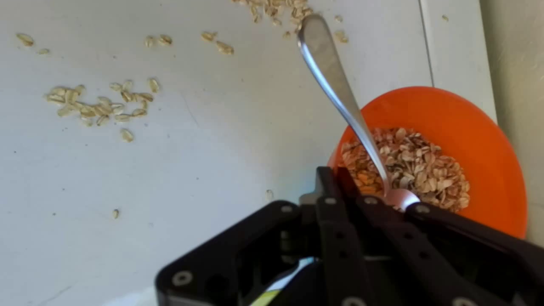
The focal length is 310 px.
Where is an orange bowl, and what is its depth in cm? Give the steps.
Position in the image: (488, 128)
Edges: (394, 89), (526, 215)
Size in pixels = sqrt((526 - 394)^2 + (215 - 89)^2) = 182 px
Real size ≈ 10.2 cm
Depth = focal length * real size / size in pixels = 310 * 10.2 / 182 = 17.4 cm
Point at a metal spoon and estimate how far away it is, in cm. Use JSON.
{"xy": [336, 81], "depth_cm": 14.7}
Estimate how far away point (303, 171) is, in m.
0.272
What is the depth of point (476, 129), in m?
0.188
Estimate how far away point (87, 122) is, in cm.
21.8
